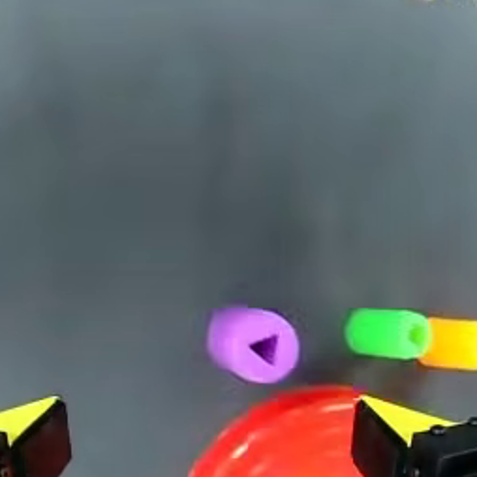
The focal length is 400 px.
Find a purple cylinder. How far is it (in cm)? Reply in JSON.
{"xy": [252, 344], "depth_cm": 17.7}
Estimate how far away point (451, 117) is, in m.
0.27
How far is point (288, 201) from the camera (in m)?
0.23
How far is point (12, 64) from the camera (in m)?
0.21
